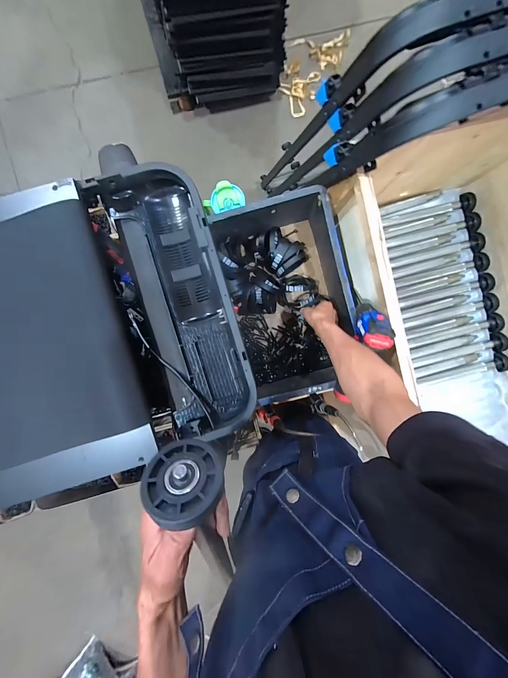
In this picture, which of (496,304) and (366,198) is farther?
(496,304)

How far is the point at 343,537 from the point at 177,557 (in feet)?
0.478

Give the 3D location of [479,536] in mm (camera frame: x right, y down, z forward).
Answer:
(144, 126, 171)

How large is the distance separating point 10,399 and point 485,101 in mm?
1659

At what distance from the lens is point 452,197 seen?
90.8 cm

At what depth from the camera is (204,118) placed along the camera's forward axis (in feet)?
4.238

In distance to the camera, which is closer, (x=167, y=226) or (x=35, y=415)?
(x=167, y=226)

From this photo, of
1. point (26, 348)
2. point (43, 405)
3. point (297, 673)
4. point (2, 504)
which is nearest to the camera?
point (297, 673)

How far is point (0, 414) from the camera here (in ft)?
3.627

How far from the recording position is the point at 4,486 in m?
0.462

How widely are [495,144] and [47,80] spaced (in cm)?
189.6

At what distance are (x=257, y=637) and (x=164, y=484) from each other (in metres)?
0.138

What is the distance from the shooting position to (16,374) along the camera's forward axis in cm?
112.6

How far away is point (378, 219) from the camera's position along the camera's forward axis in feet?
1.742

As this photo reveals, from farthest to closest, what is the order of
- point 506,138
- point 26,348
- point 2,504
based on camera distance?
point 26,348, point 506,138, point 2,504

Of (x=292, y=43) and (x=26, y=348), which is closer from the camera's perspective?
(x=26, y=348)

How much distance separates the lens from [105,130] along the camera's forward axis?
135.3 cm

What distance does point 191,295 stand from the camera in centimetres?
50.7

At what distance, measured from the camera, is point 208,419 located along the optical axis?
48.9 cm

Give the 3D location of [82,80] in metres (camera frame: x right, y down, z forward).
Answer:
(-0.845, -1.279, 1.303)

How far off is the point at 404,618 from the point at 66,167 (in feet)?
6.237

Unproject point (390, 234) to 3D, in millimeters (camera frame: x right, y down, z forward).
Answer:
(459, -353, 882)

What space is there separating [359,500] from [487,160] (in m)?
0.986
